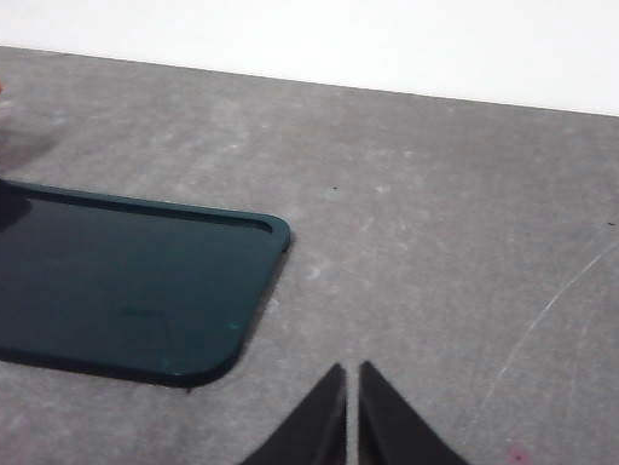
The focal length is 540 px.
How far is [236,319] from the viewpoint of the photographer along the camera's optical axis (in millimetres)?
309

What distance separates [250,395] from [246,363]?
0.022 m

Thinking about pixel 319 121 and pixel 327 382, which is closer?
pixel 327 382

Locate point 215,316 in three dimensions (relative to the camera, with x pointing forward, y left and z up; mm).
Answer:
(312, 53, -48)

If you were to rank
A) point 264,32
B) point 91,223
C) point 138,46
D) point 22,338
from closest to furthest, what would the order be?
point 22,338 < point 91,223 < point 264,32 < point 138,46

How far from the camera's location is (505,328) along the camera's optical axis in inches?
12.42

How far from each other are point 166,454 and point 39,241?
0.201m

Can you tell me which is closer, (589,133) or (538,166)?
(538,166)

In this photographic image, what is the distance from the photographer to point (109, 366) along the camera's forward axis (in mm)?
275

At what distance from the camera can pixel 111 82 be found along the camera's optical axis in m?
0.676

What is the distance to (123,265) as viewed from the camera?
0.354 m

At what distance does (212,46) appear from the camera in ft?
2.408

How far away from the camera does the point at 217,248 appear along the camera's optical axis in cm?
37.3

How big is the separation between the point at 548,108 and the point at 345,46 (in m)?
0.266

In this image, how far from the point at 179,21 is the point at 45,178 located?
0.355m

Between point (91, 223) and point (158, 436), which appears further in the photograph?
point (91, 223)

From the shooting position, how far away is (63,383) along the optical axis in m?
0.275

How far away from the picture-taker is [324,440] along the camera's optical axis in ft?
0.283

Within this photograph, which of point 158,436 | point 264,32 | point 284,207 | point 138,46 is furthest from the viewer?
point 138,46

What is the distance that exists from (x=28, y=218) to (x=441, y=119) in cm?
43.0

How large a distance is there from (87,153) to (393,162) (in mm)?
277

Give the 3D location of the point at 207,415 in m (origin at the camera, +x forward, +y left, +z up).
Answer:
(0.258, 0.048, -0.086)

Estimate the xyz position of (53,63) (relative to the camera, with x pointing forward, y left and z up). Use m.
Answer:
(0.734, 0.325, 0.215)
